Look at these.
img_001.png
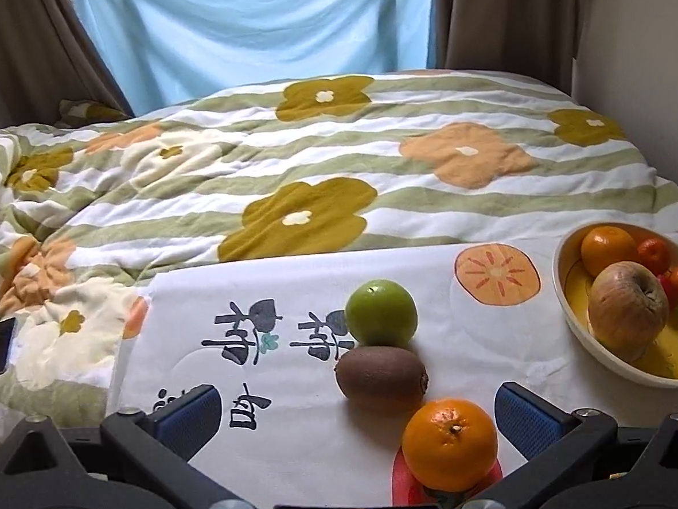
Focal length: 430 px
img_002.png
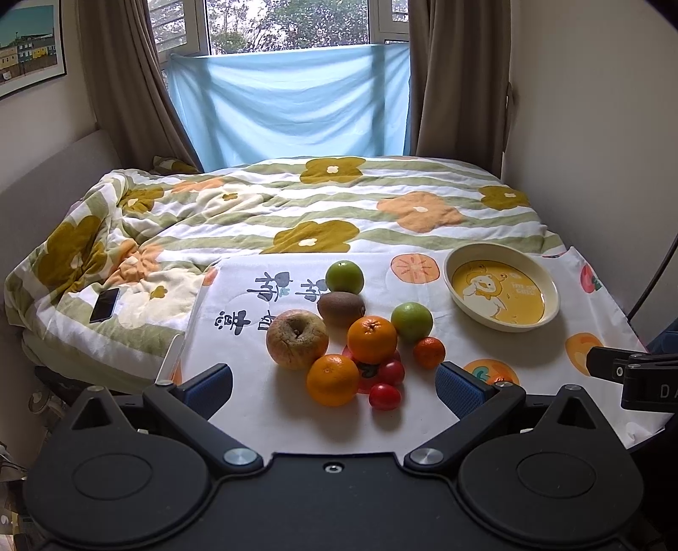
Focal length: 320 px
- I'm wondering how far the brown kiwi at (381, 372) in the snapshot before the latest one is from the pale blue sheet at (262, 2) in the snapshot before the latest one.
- The distance is about 1486mm.
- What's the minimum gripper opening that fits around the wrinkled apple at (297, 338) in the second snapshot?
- My estimate is 72mm.
